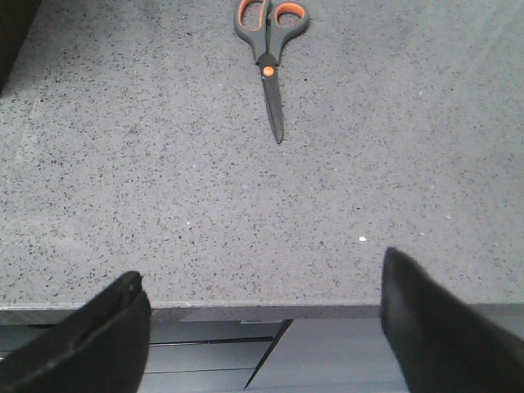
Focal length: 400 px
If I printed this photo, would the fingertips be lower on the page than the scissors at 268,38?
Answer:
Yes.
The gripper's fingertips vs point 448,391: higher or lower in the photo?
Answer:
Higher.
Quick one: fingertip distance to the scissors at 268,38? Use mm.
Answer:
342 mm.
